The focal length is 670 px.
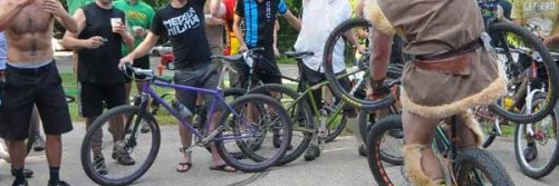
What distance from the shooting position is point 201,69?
6.43m

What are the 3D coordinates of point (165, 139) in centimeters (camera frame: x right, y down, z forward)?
(-134, 55, 808)

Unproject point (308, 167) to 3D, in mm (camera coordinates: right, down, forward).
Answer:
(272, 691, 6188)

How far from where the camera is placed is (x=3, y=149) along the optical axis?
742 cm

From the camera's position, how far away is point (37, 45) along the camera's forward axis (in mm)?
5540

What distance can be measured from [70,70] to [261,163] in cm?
2102

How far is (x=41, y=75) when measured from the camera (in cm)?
553

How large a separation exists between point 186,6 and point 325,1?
149 cm

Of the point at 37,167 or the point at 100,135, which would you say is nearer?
the point at 100,135

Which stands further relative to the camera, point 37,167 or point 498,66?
point 37,167

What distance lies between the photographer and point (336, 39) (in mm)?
5774

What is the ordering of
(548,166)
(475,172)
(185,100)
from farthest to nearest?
(185,100) > (548,166) > (475,172)

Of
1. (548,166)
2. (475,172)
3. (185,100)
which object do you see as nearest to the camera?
(475,172)

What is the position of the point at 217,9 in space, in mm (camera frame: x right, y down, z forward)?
(-746, -1009, 8103)

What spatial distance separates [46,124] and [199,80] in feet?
4.75

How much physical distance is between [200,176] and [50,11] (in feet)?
6.21

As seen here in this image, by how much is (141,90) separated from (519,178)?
132 inches

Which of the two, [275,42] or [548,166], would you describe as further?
[275,42]

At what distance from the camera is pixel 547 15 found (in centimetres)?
599

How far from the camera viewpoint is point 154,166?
6.61 metres

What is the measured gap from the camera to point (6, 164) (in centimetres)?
710

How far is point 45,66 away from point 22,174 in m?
0.91

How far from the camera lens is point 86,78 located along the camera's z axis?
252 inches
